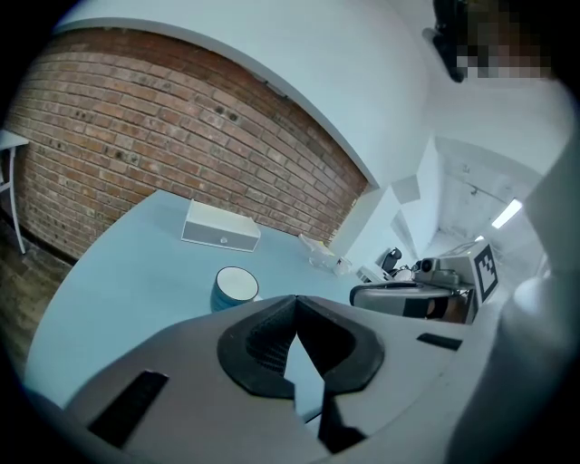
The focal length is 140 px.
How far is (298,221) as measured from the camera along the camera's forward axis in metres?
0.916

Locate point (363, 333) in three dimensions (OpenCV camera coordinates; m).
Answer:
(0.034, 0.049, 0.051)

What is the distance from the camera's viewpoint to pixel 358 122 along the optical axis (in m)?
0.590

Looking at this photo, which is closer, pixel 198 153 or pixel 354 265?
pixel 198 153

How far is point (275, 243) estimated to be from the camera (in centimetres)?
66.4

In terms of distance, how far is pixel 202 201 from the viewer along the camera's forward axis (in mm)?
597

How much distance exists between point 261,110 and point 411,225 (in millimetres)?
2237

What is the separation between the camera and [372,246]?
3.842 feet

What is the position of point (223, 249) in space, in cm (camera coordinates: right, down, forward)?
(-21.6, 6.3, 40.6)

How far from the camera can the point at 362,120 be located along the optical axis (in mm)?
590

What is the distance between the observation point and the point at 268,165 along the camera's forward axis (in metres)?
0.661

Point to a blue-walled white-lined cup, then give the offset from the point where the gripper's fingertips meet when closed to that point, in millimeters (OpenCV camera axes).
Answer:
[236,288], offset (-96, 42, 94)

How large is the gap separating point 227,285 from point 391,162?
1.197 meters

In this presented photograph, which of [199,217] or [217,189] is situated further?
[217,189]

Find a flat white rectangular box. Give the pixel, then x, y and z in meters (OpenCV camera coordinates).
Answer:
[221,236], at (-0.213, 0.022, 0.390)

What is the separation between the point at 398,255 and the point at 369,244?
145.5cm

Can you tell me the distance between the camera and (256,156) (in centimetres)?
61.3

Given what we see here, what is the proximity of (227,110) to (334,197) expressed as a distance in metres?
0.835

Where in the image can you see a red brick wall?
[136,126]

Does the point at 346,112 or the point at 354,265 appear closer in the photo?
the point at 346,112
